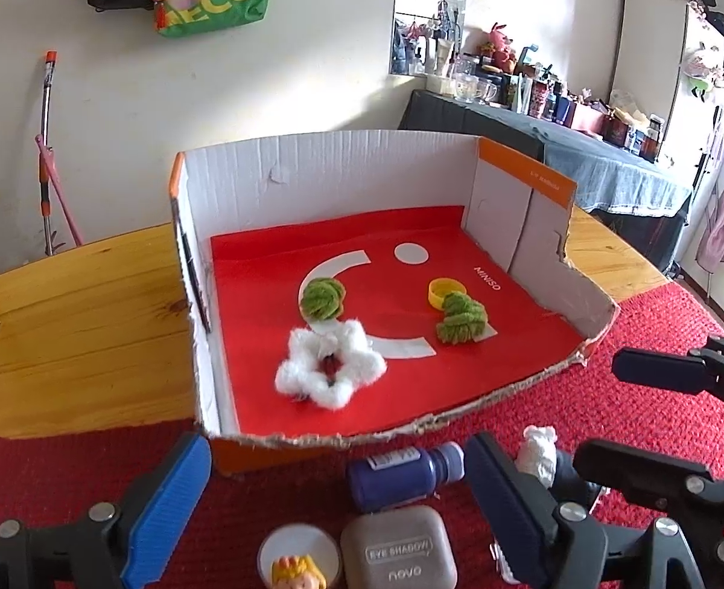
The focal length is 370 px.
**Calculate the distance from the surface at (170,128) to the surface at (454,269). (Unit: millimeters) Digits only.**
1176

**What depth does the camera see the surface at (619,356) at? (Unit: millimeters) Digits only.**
108

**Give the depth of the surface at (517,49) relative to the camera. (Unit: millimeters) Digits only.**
1205

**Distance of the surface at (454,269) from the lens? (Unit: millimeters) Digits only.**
333

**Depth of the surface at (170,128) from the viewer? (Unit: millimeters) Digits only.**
1060

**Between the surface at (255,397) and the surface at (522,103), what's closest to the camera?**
surface at (255,397)

